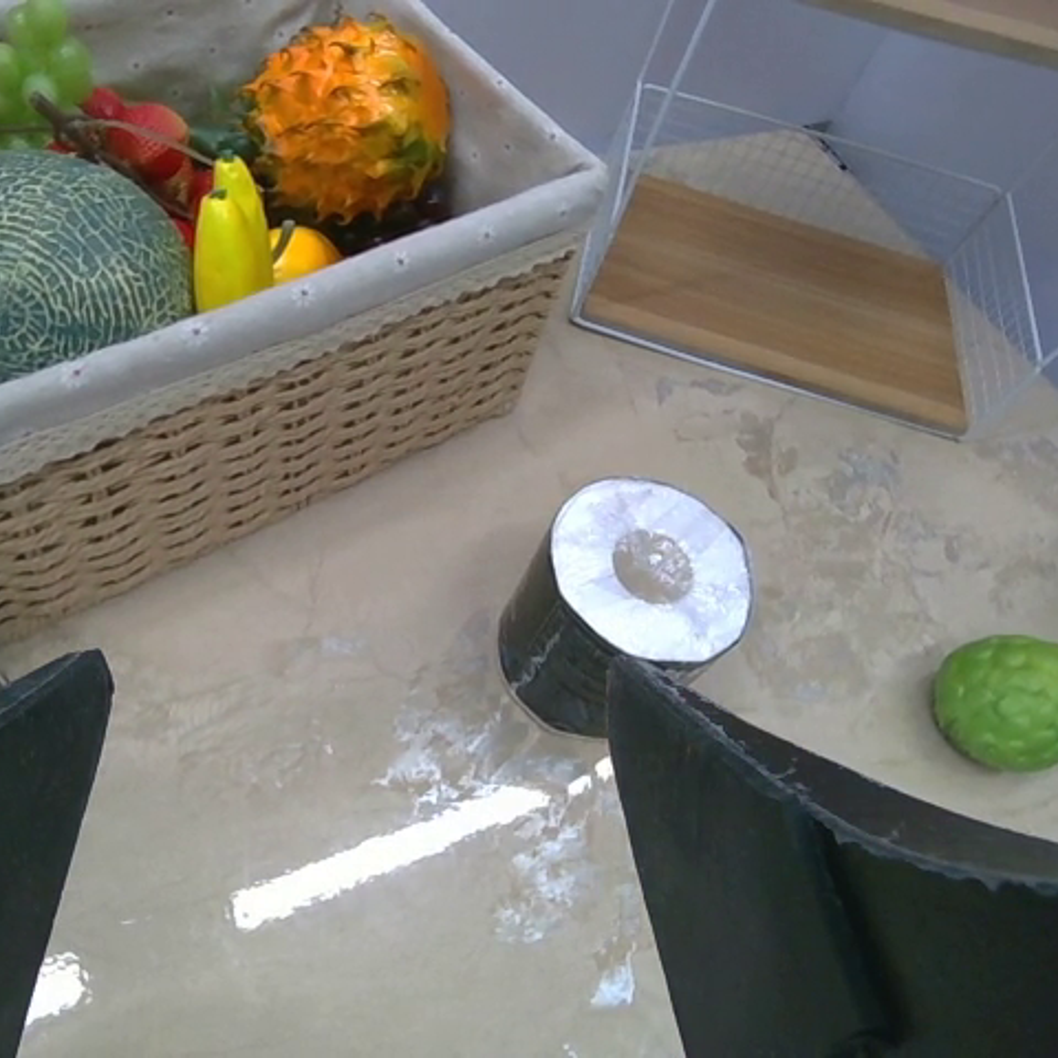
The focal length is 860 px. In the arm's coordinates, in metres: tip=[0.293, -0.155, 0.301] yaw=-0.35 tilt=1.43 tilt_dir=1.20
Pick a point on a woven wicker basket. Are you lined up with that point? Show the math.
Woven wicker basket: pixel (67, 483)
Spot straight below the gripper: (294, 941)
Error right in the picture ≈ -0.110 m
Error up in the picture ≈ 0.158 m
Picture right, in the arm's axes = (cos(yaw), sin(yaw)) = (cos(-0.35), sin(-0.35)) = (0.939, -0.343)
Picture up, in the arm's axes = (-sin(yaw), cos(yaw)) = (0.343, 0.939)
Move = error right · picture right + error up · picture up = -0.110 · (0.939, -0.343) + 0.158 · (0.343, 0.939) = (-0.049, 0.186) m
Goal = tip + move = (0.293, -0.155) + (-0.049, 0.186) = (0.244, 0.031) m
Distance to move = √((-0.049)² + 0.186²) = 0.192 m
Lined up (within 0.02 m)? 0.192 ≥ 0.02, so no
